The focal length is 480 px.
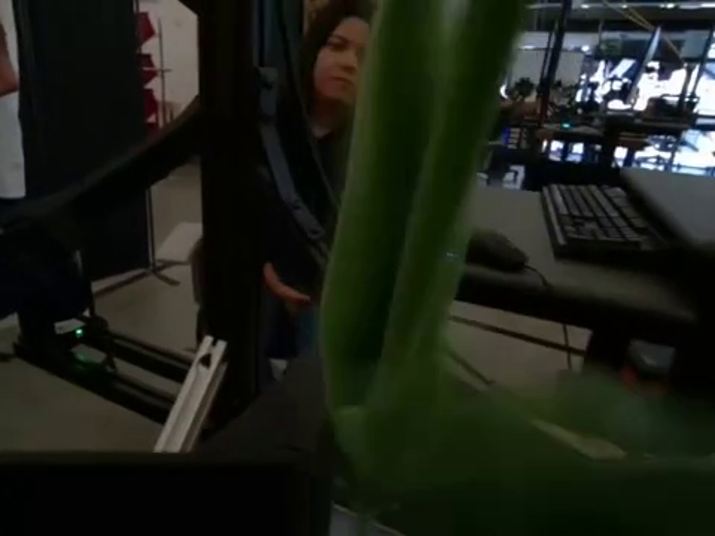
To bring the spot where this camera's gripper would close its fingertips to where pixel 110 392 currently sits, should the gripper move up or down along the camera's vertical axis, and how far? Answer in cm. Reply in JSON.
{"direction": "down", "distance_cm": 9.9}

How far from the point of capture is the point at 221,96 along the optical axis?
0.286 m

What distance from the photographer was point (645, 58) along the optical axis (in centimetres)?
375.1

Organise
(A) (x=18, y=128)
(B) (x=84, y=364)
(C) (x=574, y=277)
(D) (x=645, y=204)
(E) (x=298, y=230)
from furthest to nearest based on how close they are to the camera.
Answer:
(A) (x=18, y=128)
(D) (x=645, y=204)
(C) (x=574, y=277)
(B) (x=84, y=364)
(E) (x=298, y=230)

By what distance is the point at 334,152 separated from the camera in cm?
116.2

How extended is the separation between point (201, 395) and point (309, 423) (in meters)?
0.297

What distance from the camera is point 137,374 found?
0.456 m

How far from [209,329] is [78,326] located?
0.705 feet

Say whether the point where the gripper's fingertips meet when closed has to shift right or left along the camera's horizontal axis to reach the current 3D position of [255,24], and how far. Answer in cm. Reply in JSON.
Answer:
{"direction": "left", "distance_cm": 5.9}

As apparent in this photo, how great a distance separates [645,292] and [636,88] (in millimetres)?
3823

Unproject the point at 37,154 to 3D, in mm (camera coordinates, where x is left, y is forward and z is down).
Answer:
(1372, 1953, -490)

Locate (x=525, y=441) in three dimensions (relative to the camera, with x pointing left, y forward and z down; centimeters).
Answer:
(-2.1, 6.3, 2.2)

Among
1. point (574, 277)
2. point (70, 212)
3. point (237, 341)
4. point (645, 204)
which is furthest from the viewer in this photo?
point (645, 204)

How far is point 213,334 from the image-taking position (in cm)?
34.7

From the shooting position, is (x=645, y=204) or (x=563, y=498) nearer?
(x=563, y=498)

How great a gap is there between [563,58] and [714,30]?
0.927 m

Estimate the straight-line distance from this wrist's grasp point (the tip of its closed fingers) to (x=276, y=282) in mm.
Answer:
226

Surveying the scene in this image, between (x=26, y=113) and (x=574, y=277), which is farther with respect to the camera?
(x=26, y=113)

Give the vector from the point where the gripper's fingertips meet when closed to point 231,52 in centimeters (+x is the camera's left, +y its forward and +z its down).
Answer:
(7.4, 16.5, -14.4)

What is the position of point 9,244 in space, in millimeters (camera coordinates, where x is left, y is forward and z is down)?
(307, 398, -20)

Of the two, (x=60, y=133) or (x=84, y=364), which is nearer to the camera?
(x=84, y=364)

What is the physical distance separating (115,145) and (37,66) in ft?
1.612

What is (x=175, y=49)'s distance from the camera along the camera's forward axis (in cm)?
370.1

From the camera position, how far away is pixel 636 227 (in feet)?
2.483

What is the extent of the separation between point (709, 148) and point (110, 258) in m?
3.857

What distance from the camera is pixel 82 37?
6.714ft

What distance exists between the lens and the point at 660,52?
3.718 meters
